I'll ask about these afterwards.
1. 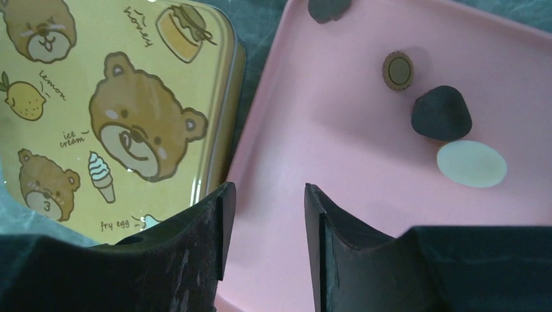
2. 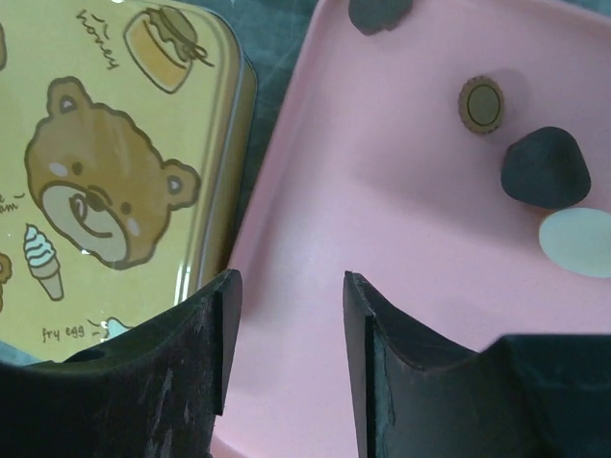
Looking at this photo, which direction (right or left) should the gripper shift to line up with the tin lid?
right
